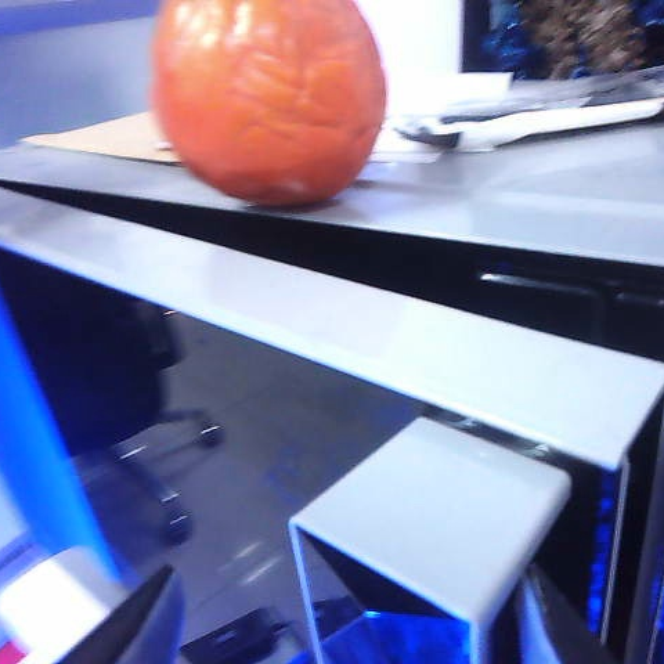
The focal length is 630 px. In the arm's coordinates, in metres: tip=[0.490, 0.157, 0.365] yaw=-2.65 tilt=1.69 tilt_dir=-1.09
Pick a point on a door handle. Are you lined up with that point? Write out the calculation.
Door handle: at (423, 531)
Where the gripper would land, going straight down: (351, 574)
Gap right in the image ≈ 0.010 m
Gap up in the image ≈ 0.007 m
Image right, in the arm's axes = (cos(yaw), sin(yaw)) = (cos(-2.65), sin(-2.65)) = (-0.882, -0.472)
Image up, in the arm's axes = (-sin(yaw), cos(yaw)) = (0.472, -0.882)
Move = gap right × image right + gap up × image up = 0.010 × (-0.882, -0.472) + 0.007 × (0.472, -0.882) = (-0.006, -0.011) m
Goal = tip + move = (0.490, 0.157) + (-0.006, -0.011) = (0.484, 0.146) m
Length of the move = √((-0.006)² + (-0.011)²) = 0.013 m
Lined up (within 0.02 m)? 0.013 < 0.02, so yes
